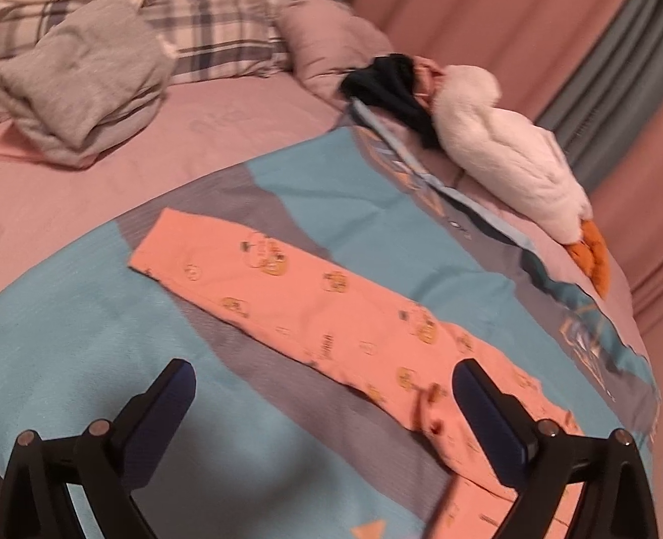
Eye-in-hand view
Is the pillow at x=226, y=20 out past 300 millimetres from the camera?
Yes.
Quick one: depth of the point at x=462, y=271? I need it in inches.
17.2 inches.
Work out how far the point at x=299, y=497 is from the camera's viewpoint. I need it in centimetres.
16.7 centimetres.
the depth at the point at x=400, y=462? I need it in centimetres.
21.5 centimetres.
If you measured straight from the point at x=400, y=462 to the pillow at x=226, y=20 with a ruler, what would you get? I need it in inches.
28.9 inches.
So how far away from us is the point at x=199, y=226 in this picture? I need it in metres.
0.267 metres.
